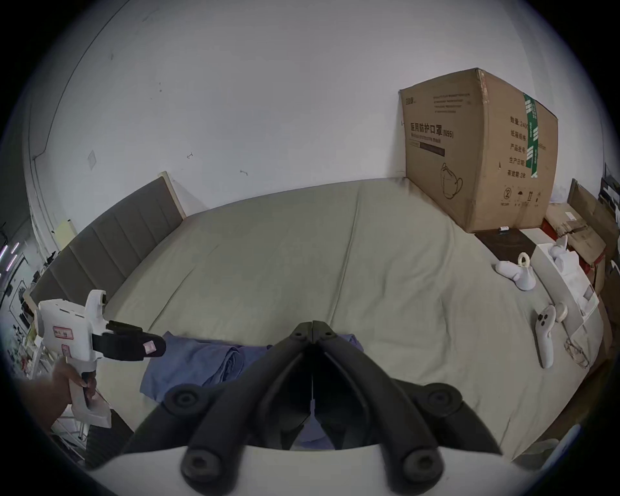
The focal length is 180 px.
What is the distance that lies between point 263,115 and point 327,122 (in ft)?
1.103

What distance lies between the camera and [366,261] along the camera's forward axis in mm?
430

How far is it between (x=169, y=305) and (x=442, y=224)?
2.909 feet

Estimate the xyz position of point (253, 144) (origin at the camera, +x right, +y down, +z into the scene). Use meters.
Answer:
(-0.315, -0.577, 0.881)

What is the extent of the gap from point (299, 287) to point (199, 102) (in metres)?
1.154

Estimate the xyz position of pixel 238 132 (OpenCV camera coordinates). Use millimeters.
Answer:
(-396, -642, 837)

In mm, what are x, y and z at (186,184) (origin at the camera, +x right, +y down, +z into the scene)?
(-845, -438, 1029)

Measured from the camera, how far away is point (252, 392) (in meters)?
0.049

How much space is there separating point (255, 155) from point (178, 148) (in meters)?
0.558

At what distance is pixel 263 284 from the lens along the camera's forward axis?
43.3 centimetres

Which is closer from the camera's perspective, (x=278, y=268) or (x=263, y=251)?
(x=278, y=268)

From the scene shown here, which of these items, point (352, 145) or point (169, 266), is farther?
point (352, 145)

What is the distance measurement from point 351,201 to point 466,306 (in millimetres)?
572

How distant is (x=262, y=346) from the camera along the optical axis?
29.9cm

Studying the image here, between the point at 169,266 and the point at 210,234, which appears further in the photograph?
the point at 210,234

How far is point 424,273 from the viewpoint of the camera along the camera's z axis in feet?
1.180

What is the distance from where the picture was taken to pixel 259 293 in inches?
16.29

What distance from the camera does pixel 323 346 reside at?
0.269ft

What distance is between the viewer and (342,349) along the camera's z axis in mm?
77

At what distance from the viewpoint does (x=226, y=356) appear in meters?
0.277

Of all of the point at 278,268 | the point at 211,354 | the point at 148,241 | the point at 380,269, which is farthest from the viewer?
the point at 148,241

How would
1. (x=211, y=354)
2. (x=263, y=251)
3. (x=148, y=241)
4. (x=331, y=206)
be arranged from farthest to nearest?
(x=148, y=241)
(x=331, y=206)
(x=263, y=251)
(x=211, y=354)

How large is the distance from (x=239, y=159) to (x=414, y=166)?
95.7cm
